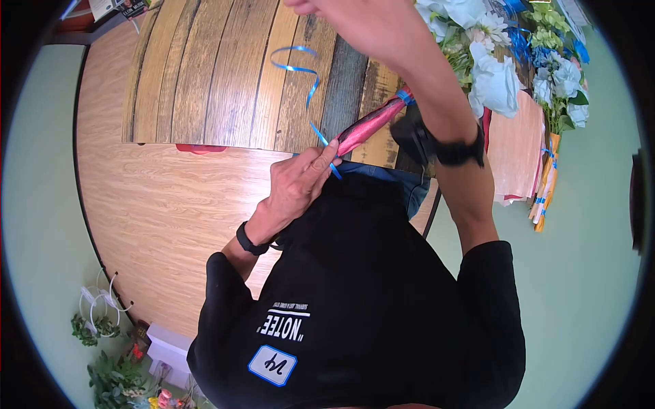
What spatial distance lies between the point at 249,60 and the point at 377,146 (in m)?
0.26

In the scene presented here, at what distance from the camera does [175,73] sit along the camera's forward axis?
0.822 feet

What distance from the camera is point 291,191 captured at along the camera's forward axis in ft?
0.87

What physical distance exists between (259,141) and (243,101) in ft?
0.24

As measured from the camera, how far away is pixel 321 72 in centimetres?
28.3

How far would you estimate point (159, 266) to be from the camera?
4.118 feet

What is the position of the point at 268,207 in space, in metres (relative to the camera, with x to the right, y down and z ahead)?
(-0.089, 0.008, 0.319)

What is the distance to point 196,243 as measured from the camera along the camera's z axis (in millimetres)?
1215

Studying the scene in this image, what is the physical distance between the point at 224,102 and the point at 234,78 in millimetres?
44

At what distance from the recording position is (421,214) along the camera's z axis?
1.21 meters

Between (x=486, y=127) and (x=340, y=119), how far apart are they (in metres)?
0.30

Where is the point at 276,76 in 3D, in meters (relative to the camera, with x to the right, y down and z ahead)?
(-0.076, -0.196, 0.281)

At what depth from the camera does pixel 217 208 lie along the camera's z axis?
1123 mm

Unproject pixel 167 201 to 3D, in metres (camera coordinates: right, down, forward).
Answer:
(-1.009, -0.005, 1.071)

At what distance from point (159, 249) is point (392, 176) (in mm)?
1620

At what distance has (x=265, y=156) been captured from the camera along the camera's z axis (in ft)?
3.41

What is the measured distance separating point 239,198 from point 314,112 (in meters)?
0.93

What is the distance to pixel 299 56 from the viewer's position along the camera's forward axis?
27.0 centimetres
